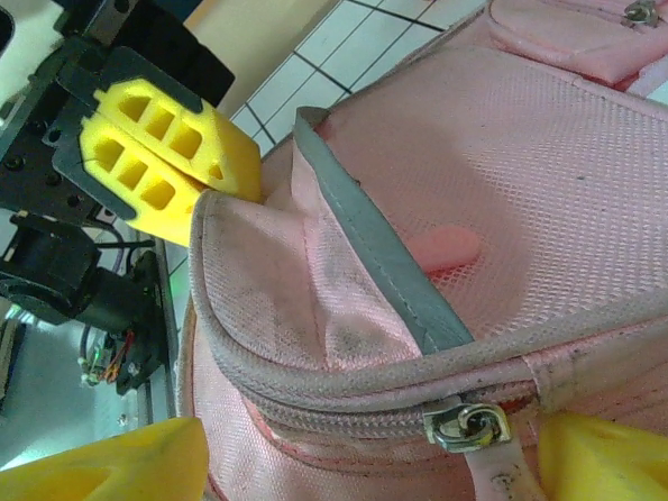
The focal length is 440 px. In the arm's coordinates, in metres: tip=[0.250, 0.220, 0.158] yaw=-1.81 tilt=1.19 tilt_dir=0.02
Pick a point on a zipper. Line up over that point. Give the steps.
Zipper: at (338, 406)
Where the gripper would land: (368, 438)
Error right in the picture ≈ 0.001 m
Error up in the picture ≈ 0.002 m
Picture right, in the arm's axes = (cos(yaw), sin(yaw)) = (cos(-1.81), sin(-1.81)) = (-0.237, -0.972)
Picture up, in the arm's axes = (-sin(yaw), cos(yaw)) = (0.972, -0.237)
Move = error right × picture right + error up × picture up = 0.001 × (-0.237, -0.972) + 0.002 × (0.972, -0.237) = (0.002, -0.001) m
Goal = tip + move = (0.250, 0.220) + (0.002, -0.001) = (0.252, 0.219) m
Distance to move = √(0.002² + (-0.001)²) = 0.002 m
Lined up before moving (within 0.02 m)? 0.002 < 0.02, so yes
